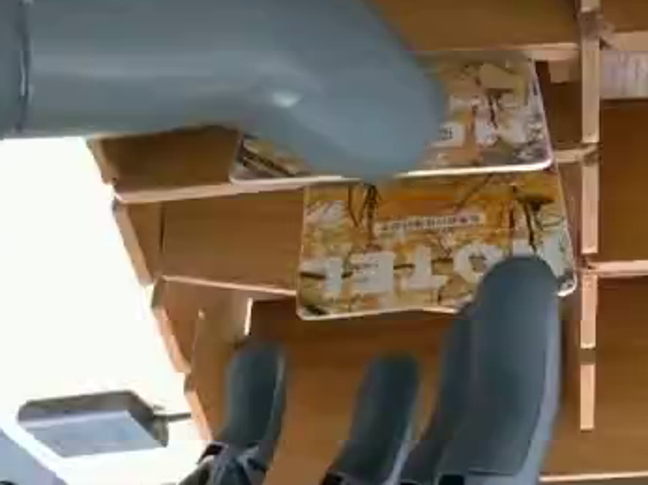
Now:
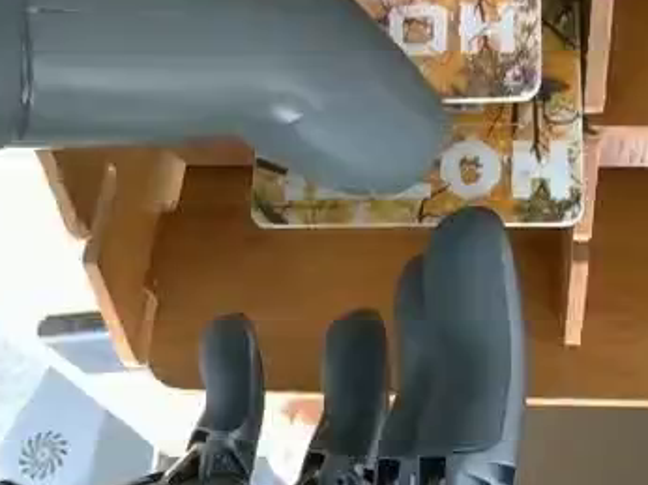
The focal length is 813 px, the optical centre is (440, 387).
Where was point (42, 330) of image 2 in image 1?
[22, 415]
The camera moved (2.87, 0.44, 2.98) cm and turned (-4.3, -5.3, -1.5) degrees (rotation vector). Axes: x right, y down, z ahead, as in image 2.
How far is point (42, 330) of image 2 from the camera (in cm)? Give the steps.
Match in image 1: (22, 415)
Lens distortion: small
Without the rotation = (22, 415) rotated by (4.3, 5.3, 1.5) degrees = (113, 344)
Disparity in x = 113 - 42 = 71 px
Pixels from centre = 113 - 440 = -327 px
Depth = (focal length * move right - pixels from centre * move ahead) / disparity = (813 * 2.87 - (-327) * 2.98) / 71 = (2333.31 - (-974.46)) / 71 = 3307.77 / 71 = 46.6 cm
